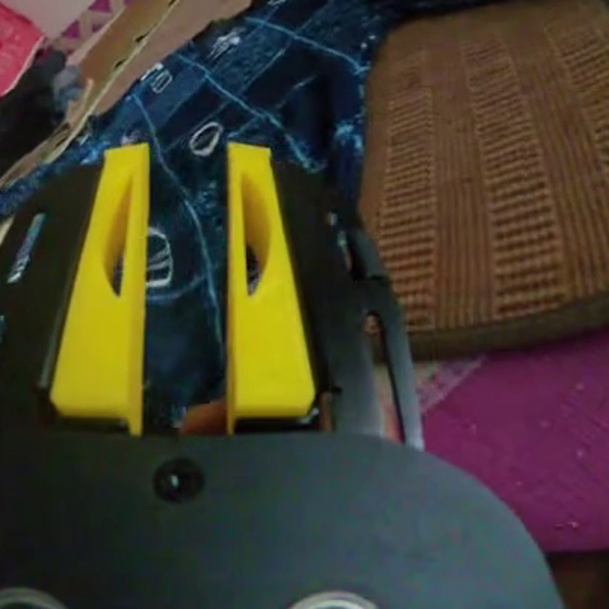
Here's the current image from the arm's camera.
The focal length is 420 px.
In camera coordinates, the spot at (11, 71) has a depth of 252 centimeters.
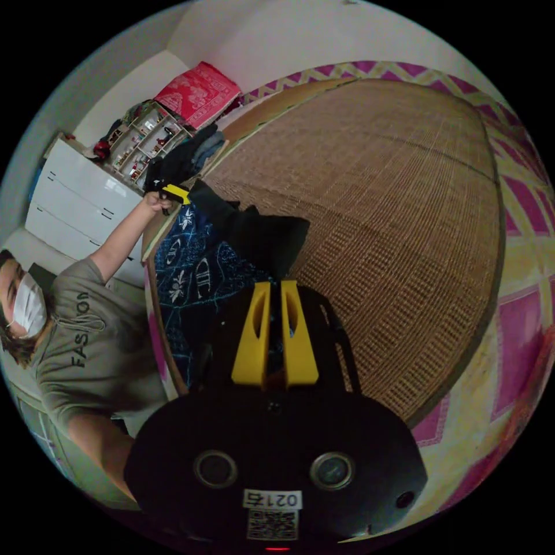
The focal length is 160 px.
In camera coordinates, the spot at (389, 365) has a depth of 16 centimeters.
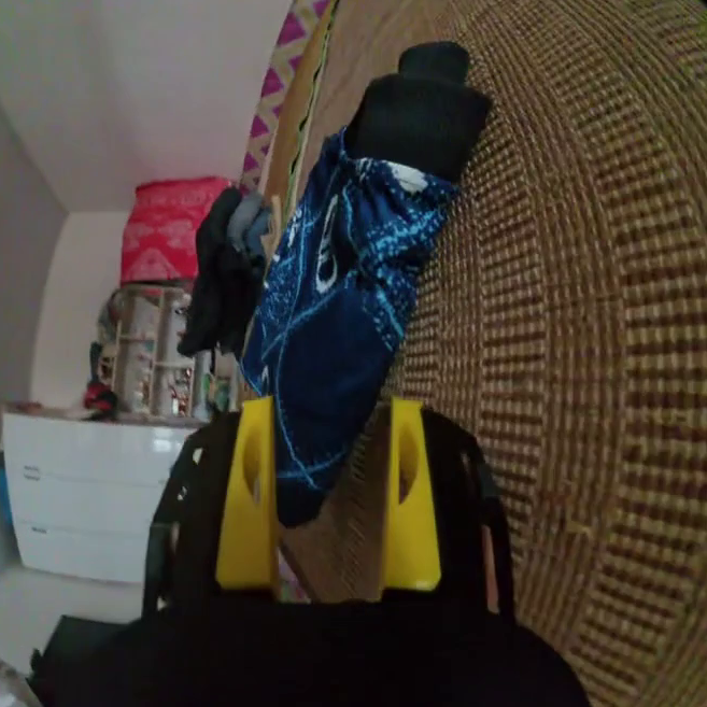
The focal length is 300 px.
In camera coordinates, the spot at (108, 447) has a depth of 216 centimeters.
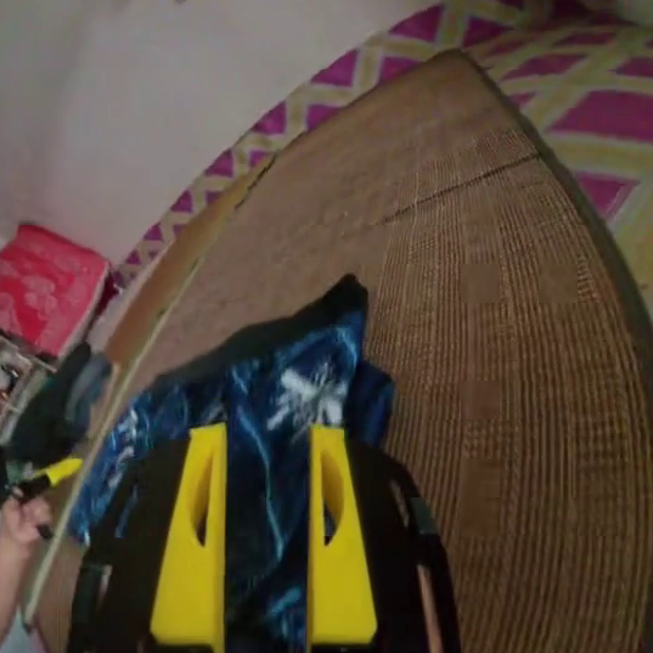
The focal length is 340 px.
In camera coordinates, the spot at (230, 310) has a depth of 76 centimeters.
